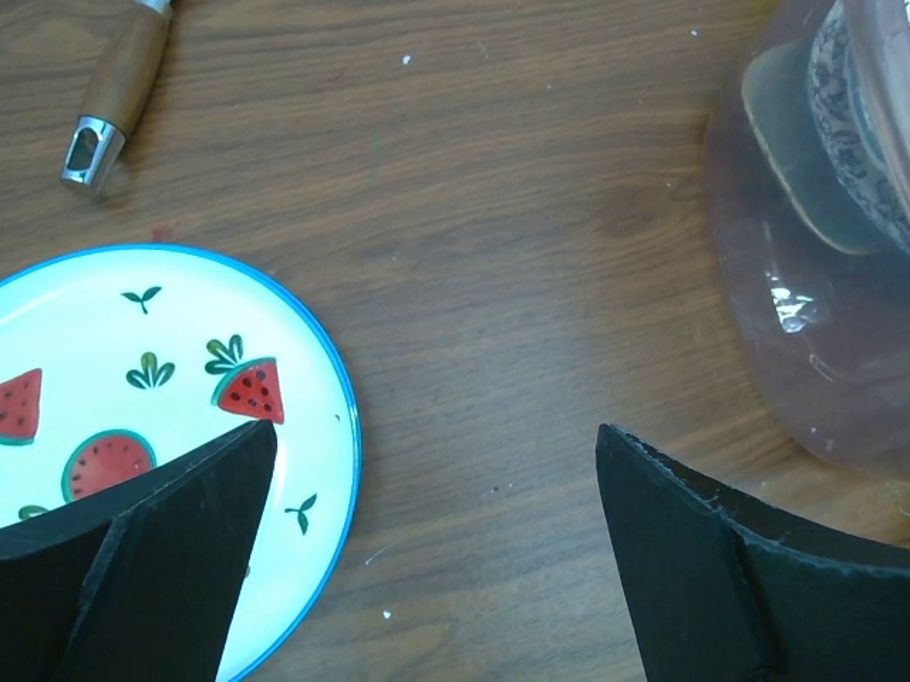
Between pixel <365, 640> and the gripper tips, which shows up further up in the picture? The gripper tips.
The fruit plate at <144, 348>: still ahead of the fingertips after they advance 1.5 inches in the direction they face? Yes.
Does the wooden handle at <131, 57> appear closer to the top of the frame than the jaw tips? Yes.
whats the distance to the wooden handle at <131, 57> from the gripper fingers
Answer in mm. 281 millimeters.
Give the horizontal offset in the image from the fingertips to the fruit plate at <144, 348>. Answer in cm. Left 14.3 centimeters.
